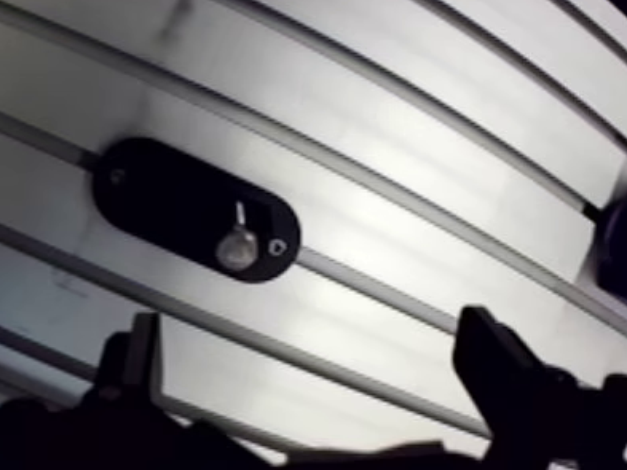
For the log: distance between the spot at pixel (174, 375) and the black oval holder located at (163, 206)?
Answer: The distance is about 4 inches.
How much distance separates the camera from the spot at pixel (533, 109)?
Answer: The depth is 13 inches.
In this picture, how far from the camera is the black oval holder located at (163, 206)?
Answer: It's about 11 inches away.
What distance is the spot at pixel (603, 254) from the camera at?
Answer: Approximately 14 inches.
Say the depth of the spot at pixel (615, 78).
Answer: It's roughly 13 inches from the lens.
